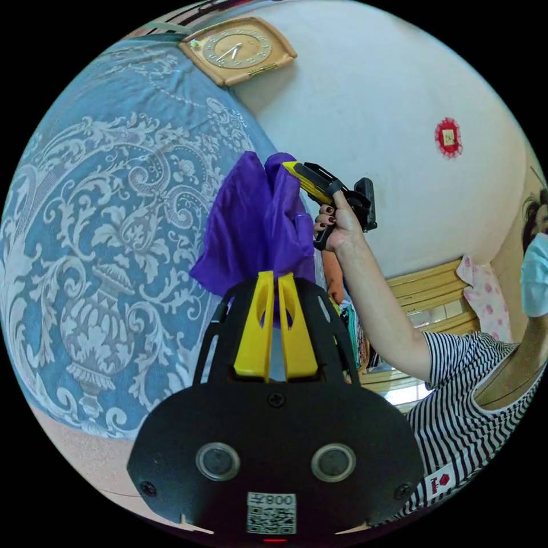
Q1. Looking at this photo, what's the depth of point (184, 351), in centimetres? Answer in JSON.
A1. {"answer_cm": 17.2}

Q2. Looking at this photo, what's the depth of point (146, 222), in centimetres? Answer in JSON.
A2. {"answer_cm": 16.1}

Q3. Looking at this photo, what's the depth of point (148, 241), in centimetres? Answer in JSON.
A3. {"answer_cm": 16.2}

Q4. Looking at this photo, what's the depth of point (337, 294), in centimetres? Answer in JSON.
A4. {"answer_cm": 102.6}

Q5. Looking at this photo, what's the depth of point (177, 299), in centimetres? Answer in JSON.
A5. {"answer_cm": 18.5}

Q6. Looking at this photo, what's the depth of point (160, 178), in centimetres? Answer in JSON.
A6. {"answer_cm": 18.2}

